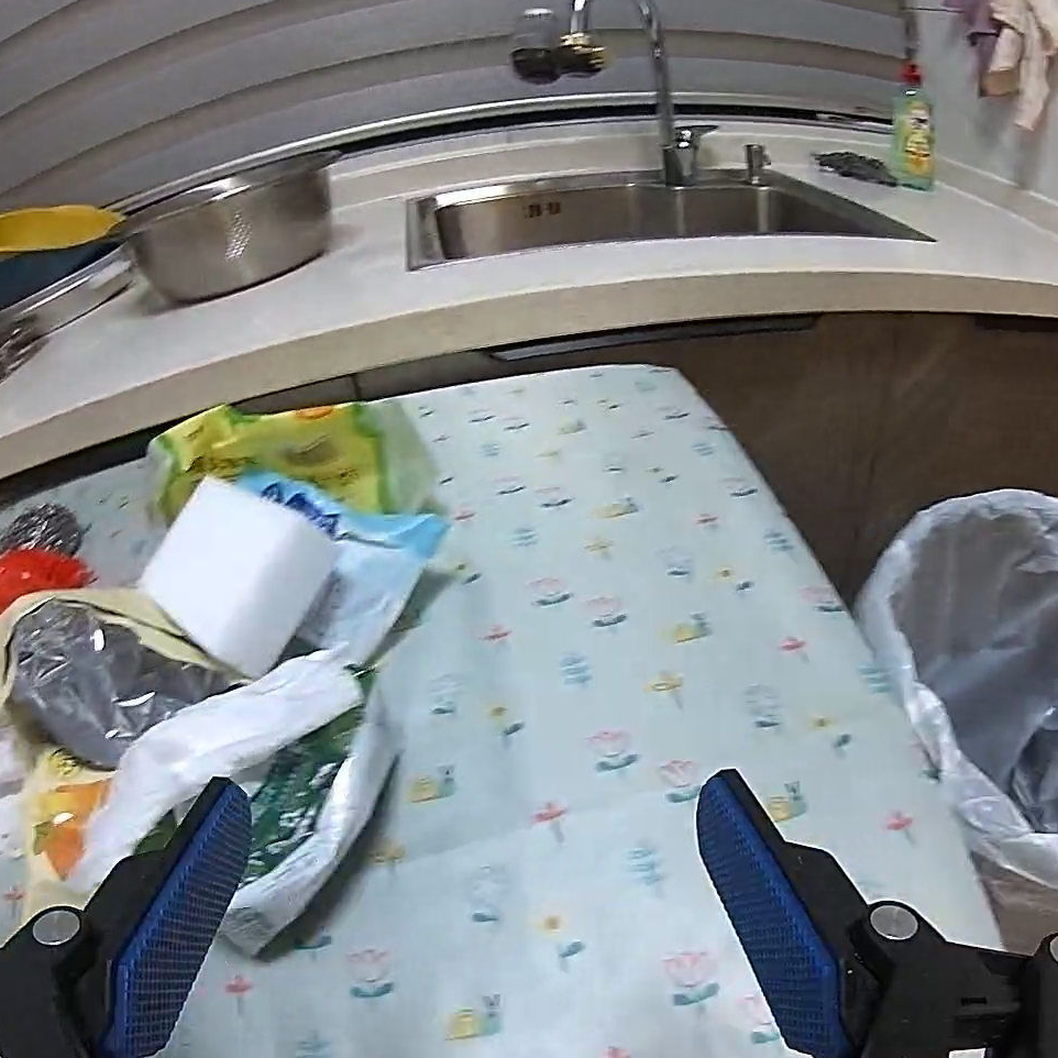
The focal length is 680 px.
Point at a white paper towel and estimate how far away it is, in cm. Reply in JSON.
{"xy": [237, 572], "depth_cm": 27.7}
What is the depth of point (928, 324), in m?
0.516
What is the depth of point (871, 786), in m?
0.230
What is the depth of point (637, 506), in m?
0.376
